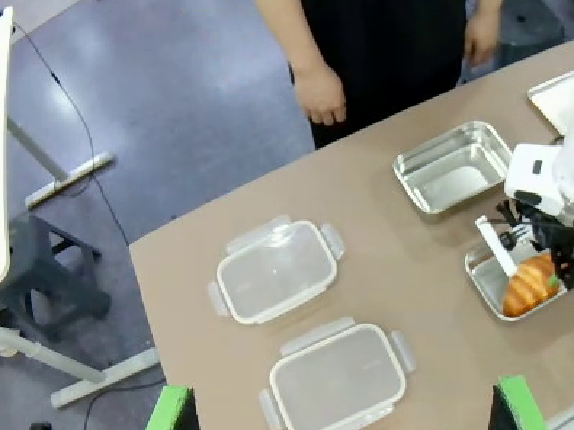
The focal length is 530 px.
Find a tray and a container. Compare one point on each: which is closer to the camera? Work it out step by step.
Tray: pixel (459, 164), depth ≈ 90.1 cm
Container: pixel (337, 379), depth ≈ 76.9 cm
Depths: 76.9 < 90.1
Closer to the camera: container
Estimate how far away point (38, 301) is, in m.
1.986
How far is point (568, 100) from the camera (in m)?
0.927
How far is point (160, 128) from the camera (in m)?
2.258
